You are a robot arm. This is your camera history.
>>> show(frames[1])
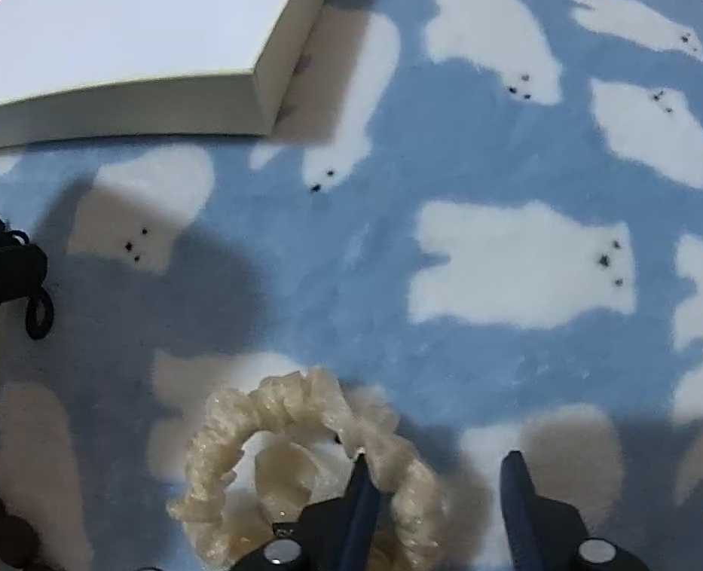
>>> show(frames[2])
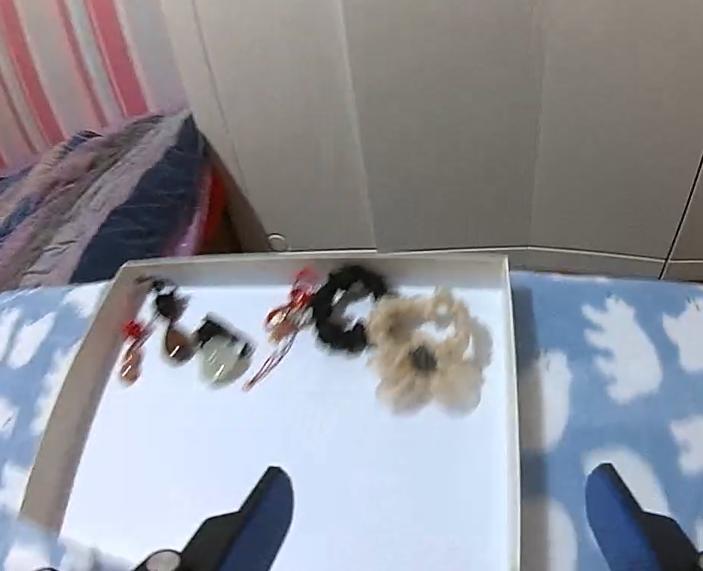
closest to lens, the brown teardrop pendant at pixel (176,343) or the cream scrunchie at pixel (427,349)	cream scrunchie
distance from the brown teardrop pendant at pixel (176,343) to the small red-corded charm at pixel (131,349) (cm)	5.0
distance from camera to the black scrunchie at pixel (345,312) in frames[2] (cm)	34.7
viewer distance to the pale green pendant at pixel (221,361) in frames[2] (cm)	32.7
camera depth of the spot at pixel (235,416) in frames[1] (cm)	10.9
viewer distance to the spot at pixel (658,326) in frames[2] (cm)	28.7
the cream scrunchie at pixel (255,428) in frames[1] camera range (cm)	11.2
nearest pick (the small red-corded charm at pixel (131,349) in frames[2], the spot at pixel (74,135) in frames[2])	small red-corded charm at pixel (131,349) in frames[2]
